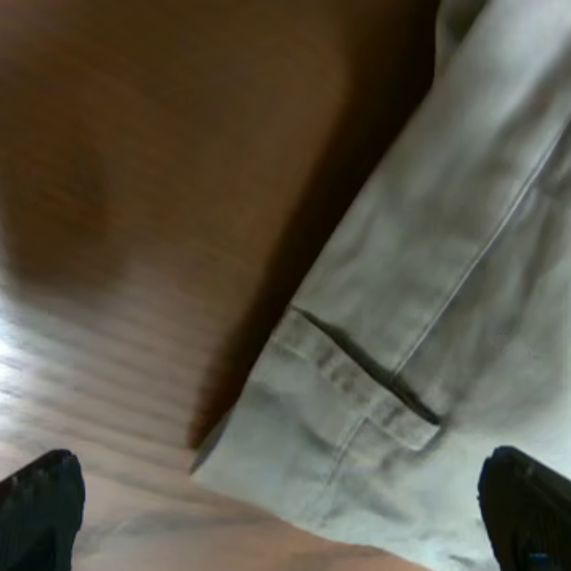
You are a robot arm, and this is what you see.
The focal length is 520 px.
How far am I from the cloth located at <549, 282>, measured at the fingertips? (in centimeters)
13.8
